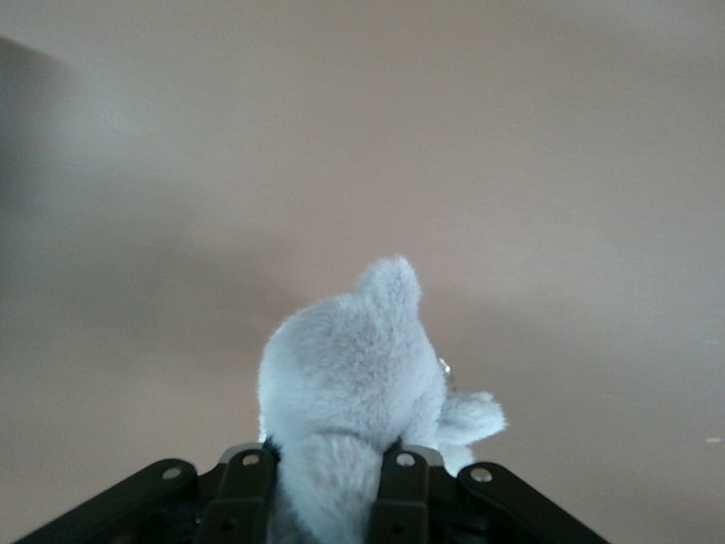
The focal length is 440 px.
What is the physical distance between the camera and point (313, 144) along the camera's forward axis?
31.4cm

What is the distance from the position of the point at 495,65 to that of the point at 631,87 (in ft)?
0.35

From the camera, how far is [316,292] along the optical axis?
32.6cm

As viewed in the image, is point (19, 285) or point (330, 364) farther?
point (19, 285)

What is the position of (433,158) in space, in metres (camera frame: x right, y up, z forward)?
(0.049, 0.087, 0.321)

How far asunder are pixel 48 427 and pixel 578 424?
40.9 cm

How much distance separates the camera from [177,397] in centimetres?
32.7

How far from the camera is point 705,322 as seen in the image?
13.84 inches

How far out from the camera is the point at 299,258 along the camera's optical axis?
1.057ft

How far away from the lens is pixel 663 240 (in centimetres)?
34.1

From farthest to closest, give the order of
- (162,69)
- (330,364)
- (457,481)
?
(162,69) > (330,364) > (457,481)

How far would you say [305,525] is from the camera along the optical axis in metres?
0.10

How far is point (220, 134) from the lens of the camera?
1.012 ft

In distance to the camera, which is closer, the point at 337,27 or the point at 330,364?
the point at 330,364

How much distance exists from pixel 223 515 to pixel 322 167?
0.856 feet

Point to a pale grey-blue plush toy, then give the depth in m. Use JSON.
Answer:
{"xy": [351, 363], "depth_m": 0.134}

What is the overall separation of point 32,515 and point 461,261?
14.77 inches

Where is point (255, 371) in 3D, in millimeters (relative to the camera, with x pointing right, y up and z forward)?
(-83, -71, 329)
